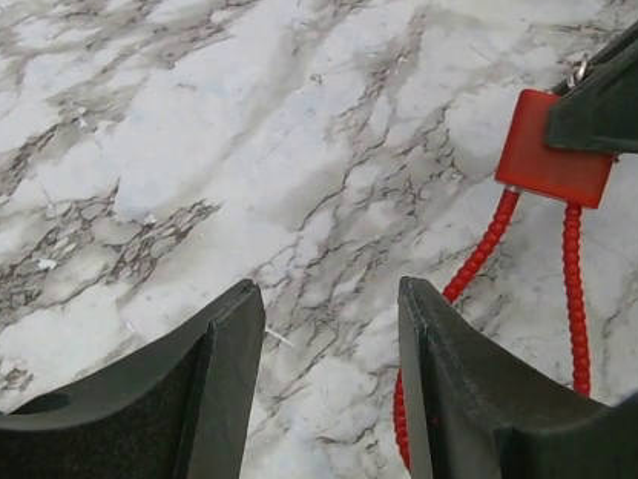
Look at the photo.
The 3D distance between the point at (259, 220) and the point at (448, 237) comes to 104 mm.
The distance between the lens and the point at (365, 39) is 384 mm.
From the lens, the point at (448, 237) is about 329 mm away.
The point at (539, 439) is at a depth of 43 mm.
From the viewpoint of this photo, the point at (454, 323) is 109 mm away.
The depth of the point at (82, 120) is 352 mm.
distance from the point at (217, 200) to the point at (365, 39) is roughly 147 mm
